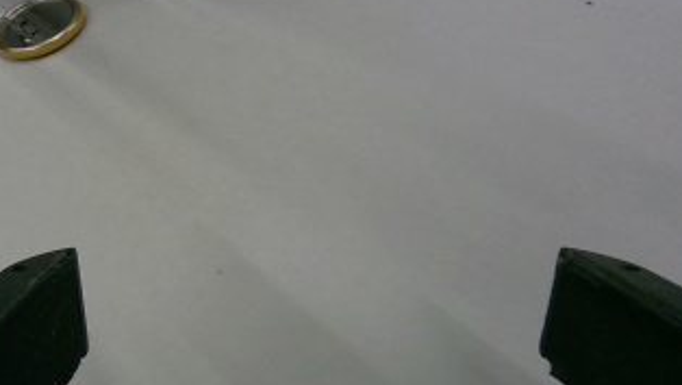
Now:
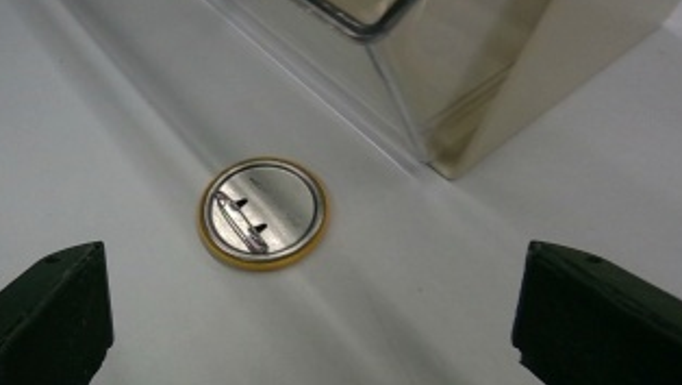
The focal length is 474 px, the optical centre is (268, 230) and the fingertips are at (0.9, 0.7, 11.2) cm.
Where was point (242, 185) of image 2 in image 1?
[25, 14]
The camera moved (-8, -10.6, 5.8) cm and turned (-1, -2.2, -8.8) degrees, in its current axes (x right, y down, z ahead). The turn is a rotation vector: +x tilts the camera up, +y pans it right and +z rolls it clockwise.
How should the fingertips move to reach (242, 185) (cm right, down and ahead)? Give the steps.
Same point in image 1: (25, 14)
Lens distortion: small
With the camera's turn undone = (25, 14) rotated by (1, 2.2, 8.8) degrees = (81, -25)
Parallax in y = -25 - 185 = -210 px
Pixels from centre = -25 - 230 = -255 px
Depth = (focal length · move down - pixels from centre · move ahead) / parallax = (474 · (-10.6) - (-255) · 5.8) / (-210) = (-5024.4 - (-1479)) / (-210) = -3545.4 / (-210) = 16.9 cm
Right of the camera = (x - centre x) · depth / focal length = (242 - 268) · 16.9 / 474 = -0.9 cm
Down from the camera = (y - centre y) · depth / focal length = (185 - 230) · 16.9 / 474 = -1.6 cm
Offset = (right, down, depth) - fingertips = (-0.9, -1.6, 16.9) - (0.9, 0.7, 11.2) = (-1.8, -2.3, 5.7) cm
Between the fingers? no
